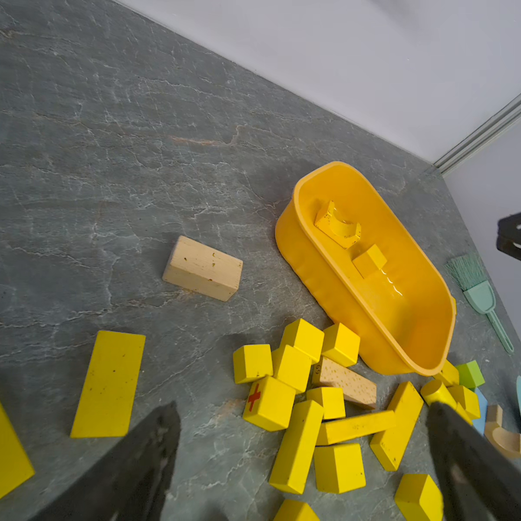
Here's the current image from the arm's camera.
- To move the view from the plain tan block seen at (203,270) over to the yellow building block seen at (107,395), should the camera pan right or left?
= left
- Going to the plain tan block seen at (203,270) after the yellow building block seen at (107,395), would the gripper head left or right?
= right
